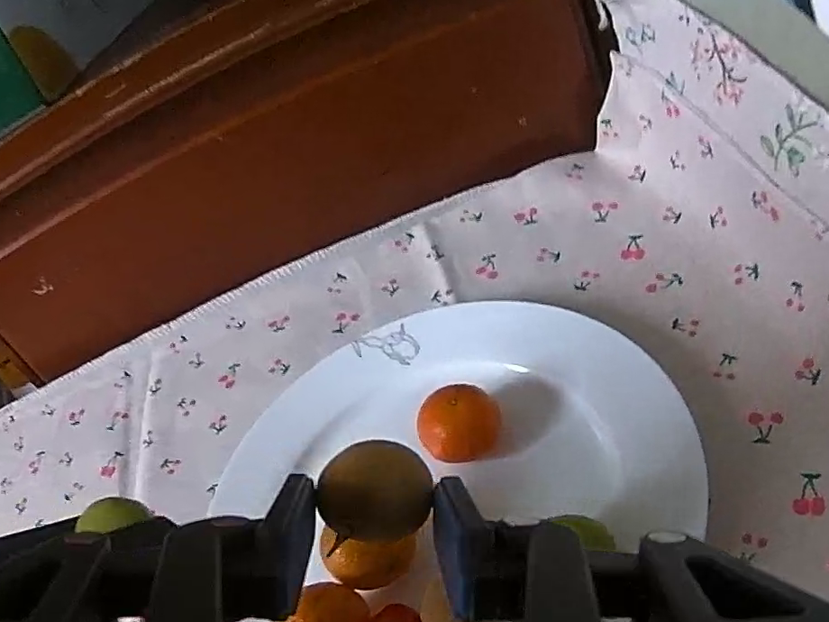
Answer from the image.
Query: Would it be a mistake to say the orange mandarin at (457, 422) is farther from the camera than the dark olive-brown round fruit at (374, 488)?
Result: No.
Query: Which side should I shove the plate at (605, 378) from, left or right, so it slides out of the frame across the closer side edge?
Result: Left.
